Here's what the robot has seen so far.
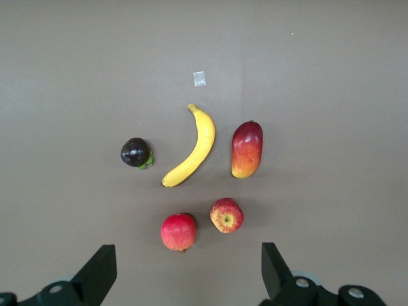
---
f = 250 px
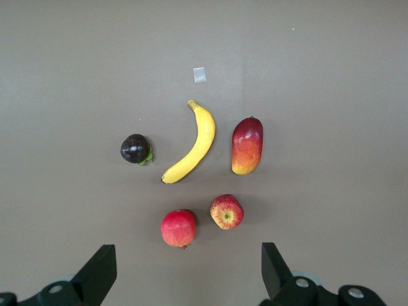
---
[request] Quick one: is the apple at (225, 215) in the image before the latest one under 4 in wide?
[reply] yes
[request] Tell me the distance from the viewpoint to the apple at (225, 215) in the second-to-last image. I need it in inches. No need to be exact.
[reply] Close to 20 in.
